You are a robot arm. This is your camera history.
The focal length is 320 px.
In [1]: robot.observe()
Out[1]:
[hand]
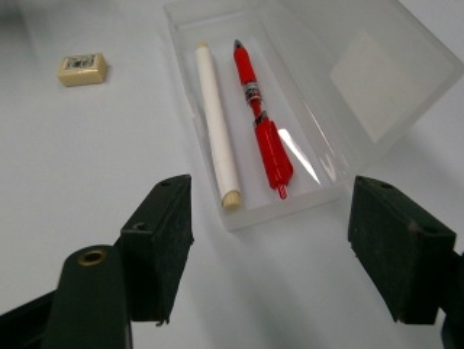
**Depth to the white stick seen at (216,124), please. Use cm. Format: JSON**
{"estimate_cm": 20}

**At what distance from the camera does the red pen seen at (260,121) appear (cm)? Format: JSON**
{"estimate_cm": 20}

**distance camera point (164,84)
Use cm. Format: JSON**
{"estimate_cm": 24}

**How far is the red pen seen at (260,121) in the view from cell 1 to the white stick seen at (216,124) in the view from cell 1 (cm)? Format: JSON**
{"estimate_cm": 3}

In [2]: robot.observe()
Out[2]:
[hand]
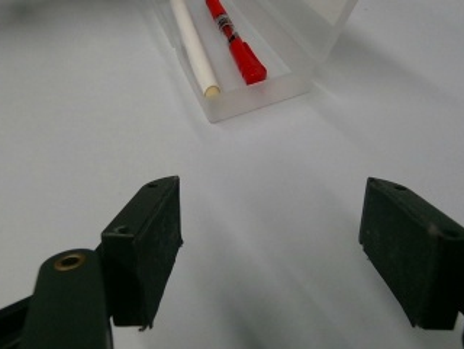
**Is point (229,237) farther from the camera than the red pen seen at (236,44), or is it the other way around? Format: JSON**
{"estimate": "red pen seen at (236,44)"}

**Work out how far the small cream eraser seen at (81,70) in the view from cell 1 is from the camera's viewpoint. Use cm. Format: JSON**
{"estimate_cm": 24}

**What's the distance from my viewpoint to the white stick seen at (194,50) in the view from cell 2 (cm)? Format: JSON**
{"estimate_cm": 21}

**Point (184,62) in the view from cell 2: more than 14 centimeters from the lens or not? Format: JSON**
{"estimate": true}

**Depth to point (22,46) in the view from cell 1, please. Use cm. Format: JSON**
{"estimate_cm": 29}

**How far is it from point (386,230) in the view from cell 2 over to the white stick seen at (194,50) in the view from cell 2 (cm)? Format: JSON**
{"estimate_cm": 18}

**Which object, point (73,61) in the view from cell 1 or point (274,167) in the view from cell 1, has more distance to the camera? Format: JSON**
{"estimate": "point (73,61) in the view from cell 1"}

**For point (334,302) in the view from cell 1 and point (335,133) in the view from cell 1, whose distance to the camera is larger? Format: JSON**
{"estimate": "point (335,133) in the view from cell 1"}

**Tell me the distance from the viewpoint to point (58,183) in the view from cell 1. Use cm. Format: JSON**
{"estimate_cm": 20}

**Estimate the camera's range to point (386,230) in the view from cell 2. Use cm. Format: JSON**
{"estimate_cm": 8}

